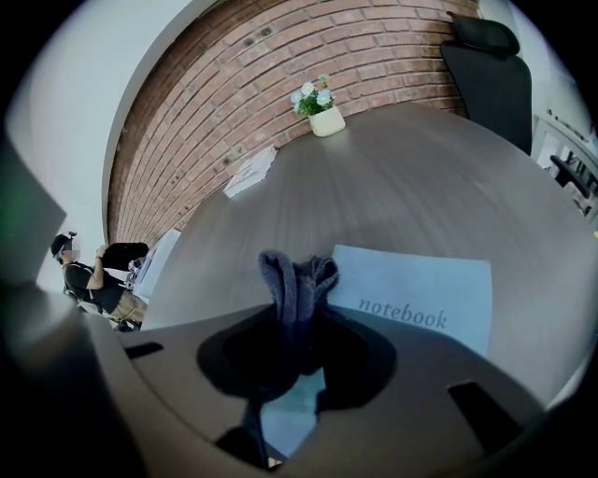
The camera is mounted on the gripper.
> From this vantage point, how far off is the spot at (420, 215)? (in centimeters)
I'd estimate 13.0 cm.
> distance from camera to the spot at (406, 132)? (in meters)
Approximately 0.229 m.
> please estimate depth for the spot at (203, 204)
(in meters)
Its depth is about 0.686 m.
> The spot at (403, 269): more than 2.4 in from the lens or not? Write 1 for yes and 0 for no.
1
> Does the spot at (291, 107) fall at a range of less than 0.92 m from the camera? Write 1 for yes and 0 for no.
1
